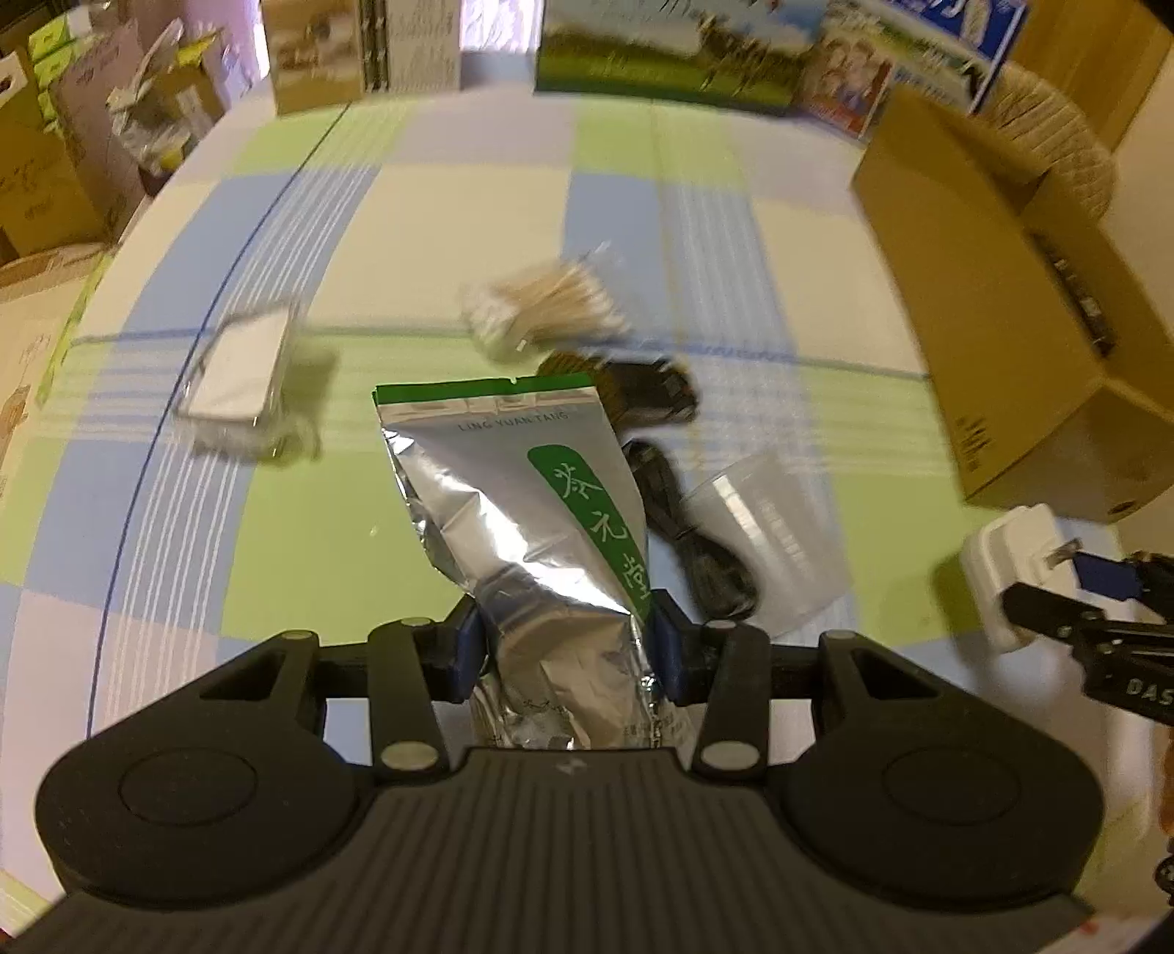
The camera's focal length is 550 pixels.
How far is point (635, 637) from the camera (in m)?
0.127
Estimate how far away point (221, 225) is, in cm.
31.7
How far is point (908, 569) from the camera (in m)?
0.250
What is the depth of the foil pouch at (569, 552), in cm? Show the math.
Actual size ≈ 5.1 cm
Opposite edges: (460, 586), (645, 530)
Size in pixels = √((645 - 460)² + (586 - 530)²) = 193 px
Depth = focal length × actual size / size in pixels = 550 × 5.1 / 193 = 14.5 cm
